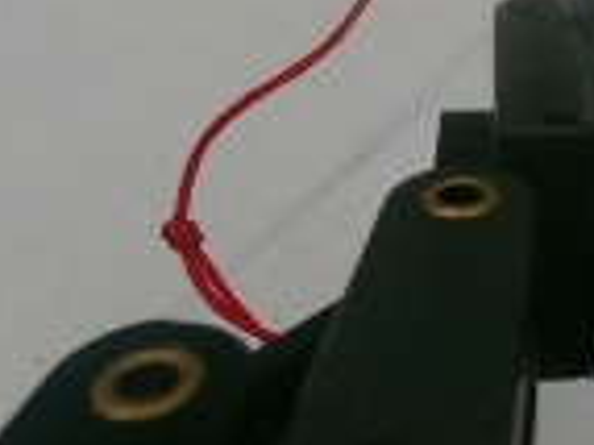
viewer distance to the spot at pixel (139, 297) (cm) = 18
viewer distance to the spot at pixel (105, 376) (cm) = 7
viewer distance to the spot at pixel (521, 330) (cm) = 6
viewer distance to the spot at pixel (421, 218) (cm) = 8
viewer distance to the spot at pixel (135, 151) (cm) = 19
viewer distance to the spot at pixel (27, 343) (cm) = 18
